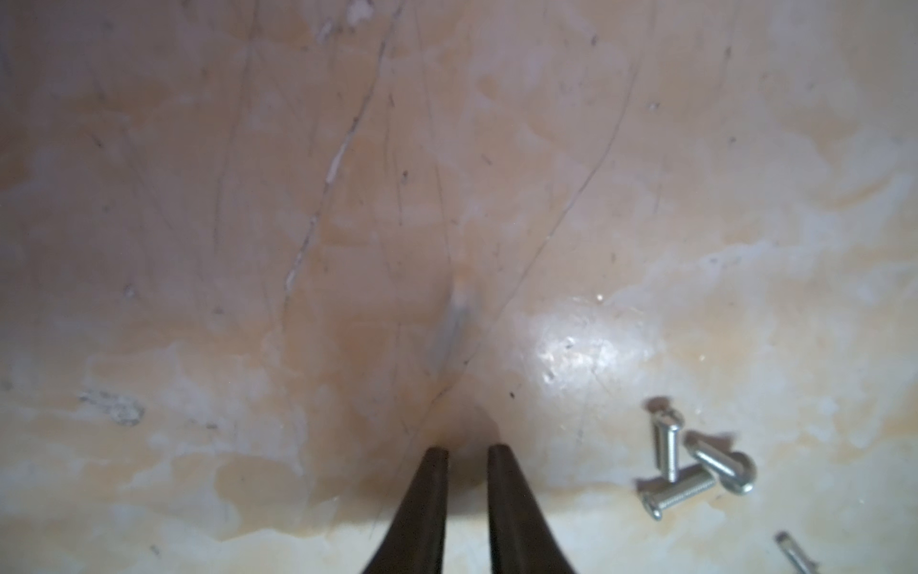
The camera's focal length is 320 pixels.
- Please say whether the screw at (696, 481) lies to the right of the robot's hand.
- yes
- What distance separates the screw at (696, 481) from the camera (inches)? Round it. Say it as you would aloud.
- four inches
